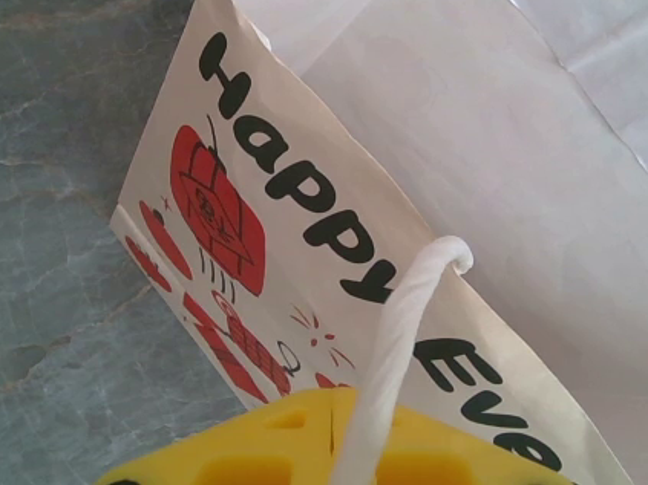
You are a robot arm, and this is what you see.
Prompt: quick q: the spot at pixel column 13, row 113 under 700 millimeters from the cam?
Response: Yes.

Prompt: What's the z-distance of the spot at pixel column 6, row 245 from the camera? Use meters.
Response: 0.314

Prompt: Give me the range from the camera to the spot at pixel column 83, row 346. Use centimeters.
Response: 32.2

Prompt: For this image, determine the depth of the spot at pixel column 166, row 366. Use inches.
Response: 13.3

